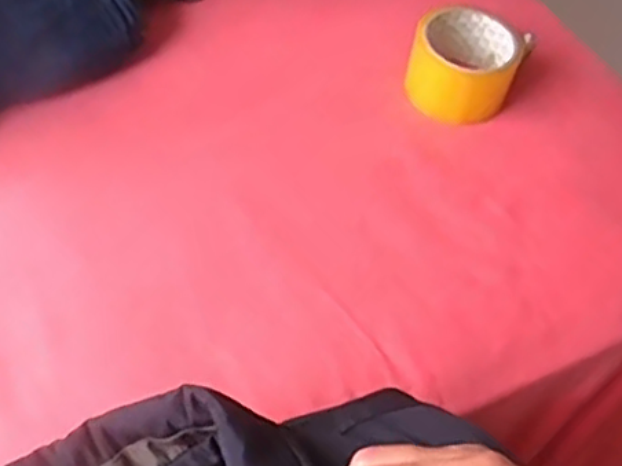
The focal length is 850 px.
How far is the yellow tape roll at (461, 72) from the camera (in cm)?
72.6
